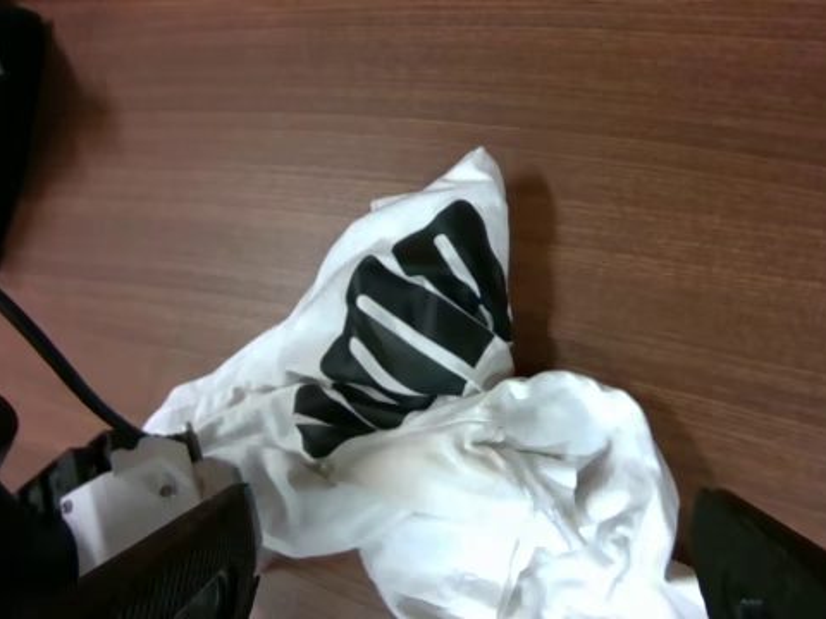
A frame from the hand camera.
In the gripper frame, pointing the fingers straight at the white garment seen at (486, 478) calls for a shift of 0.1 centimetres left and 11.6 centimetres down.
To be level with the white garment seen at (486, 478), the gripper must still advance 13.9 centimetres.
